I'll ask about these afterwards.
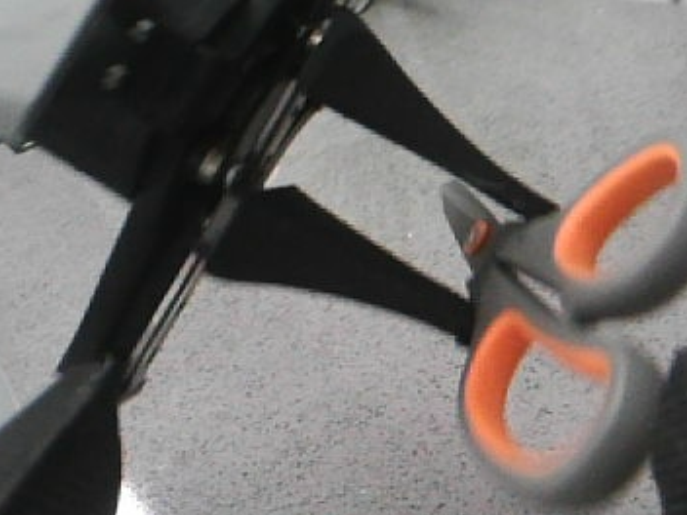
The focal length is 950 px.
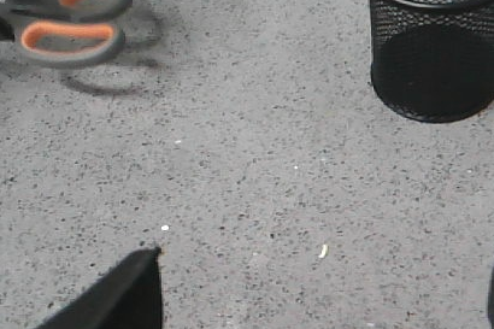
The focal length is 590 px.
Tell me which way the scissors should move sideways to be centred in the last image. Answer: right
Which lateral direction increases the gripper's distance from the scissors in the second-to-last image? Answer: left
